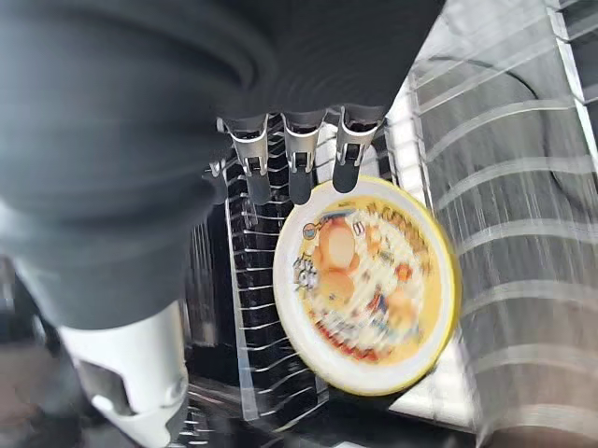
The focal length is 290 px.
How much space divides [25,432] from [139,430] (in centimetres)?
11.4

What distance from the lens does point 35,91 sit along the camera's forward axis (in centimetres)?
4.0

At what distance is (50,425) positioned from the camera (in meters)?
0.148

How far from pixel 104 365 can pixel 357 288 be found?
0.233m

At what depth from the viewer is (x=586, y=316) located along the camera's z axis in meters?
0.201

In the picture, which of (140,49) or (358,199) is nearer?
(140,49)

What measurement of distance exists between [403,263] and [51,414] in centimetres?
24.9

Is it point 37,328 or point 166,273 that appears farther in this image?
point 37,328

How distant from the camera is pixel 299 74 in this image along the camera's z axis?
64 millimetres

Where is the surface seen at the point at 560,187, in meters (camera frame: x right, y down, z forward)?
(0.197, -0.037, 0.210)

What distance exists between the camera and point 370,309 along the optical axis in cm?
26.7

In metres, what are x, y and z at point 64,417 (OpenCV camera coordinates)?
(-0.113, 0.092, 0.150)

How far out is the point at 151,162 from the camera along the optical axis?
0.051m

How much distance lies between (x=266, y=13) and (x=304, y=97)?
23mm

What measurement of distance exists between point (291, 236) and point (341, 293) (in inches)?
2.92

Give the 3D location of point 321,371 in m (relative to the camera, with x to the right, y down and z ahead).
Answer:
(0.035, 0.126, 0.279)

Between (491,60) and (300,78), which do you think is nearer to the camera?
(300,78)

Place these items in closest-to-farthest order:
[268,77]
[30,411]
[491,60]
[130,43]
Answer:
[130,43], [268,77], [30,411], [491,60]

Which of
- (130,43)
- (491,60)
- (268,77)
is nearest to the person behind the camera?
(130,43)

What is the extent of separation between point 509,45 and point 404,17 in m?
0.247

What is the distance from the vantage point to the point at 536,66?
214 mm

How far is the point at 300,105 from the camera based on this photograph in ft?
0.242

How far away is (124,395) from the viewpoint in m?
0.074
